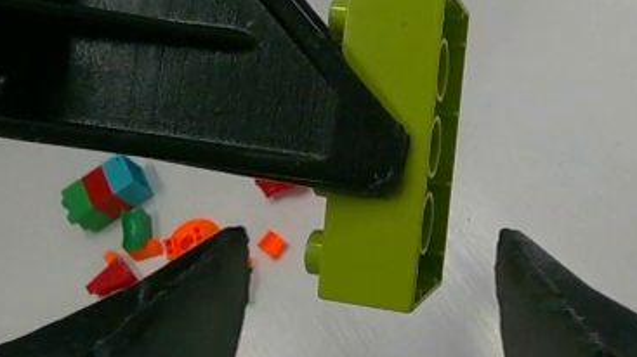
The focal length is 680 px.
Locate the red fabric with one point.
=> No red fabric visible
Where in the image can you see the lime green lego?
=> (386, 246)
